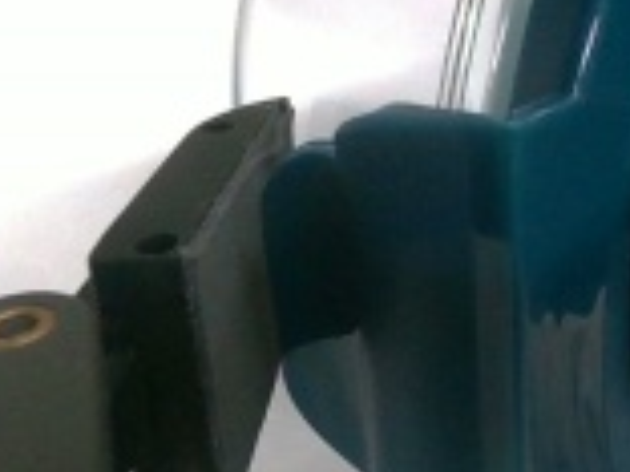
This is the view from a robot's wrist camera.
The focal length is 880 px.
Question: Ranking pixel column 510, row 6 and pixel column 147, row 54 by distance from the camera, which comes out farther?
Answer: pixel column 147, row 54

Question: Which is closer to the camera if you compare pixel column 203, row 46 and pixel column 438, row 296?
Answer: pixel column 438, row 296

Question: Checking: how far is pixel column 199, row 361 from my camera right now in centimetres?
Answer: 8.0

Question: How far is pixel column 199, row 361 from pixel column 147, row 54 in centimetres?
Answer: 12.8

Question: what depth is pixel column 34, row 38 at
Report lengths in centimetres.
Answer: 18.4

